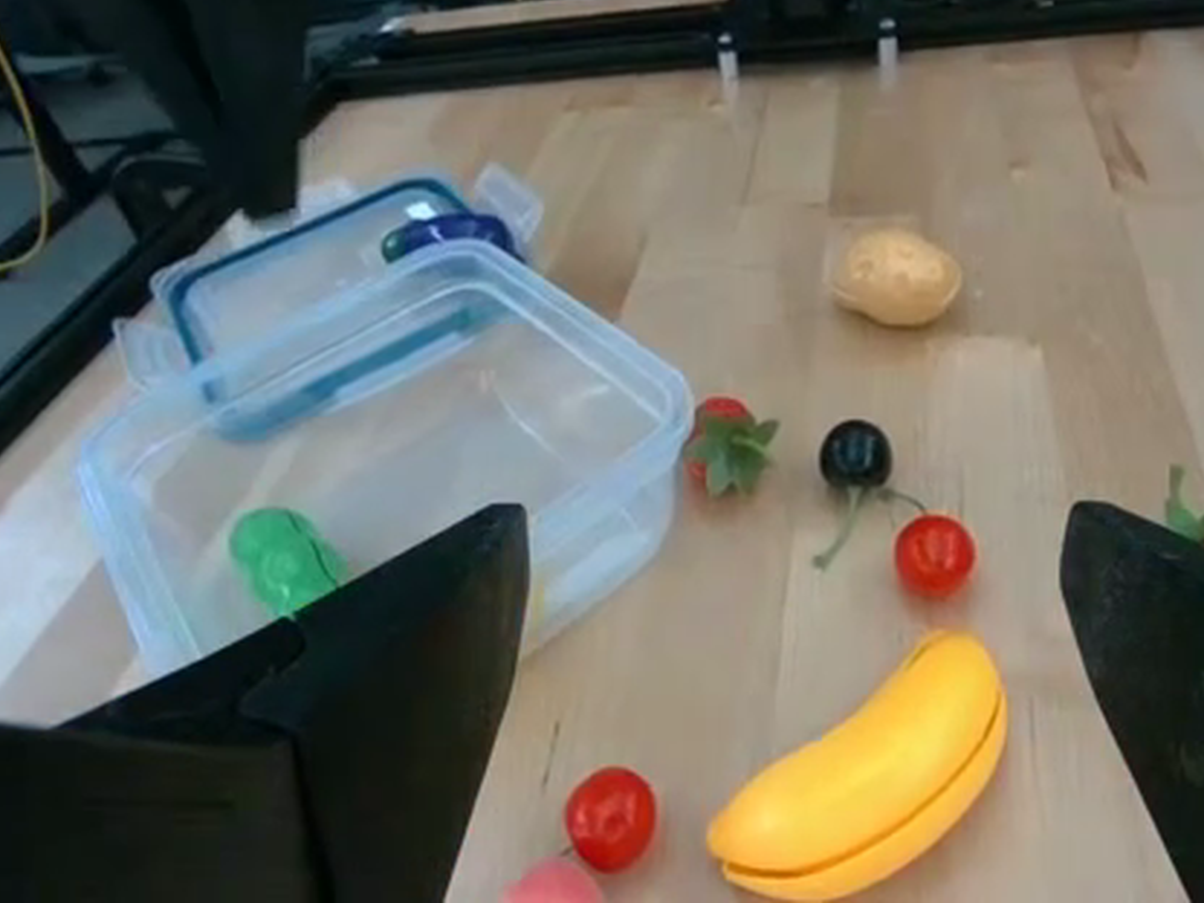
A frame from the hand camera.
To reach the banana starting at the red cherry tomato located at (609, 803), which would be the wrong way to move in the image, left or right? Return JSON.
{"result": "left"}
If the banana stays put and the red cherry tomato located at (609, 803) is nudged so they touch, which way is the red cherry tomato located at (609, 803) nudged, left or right, as the camera sees it? Return JSON.
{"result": "right"}
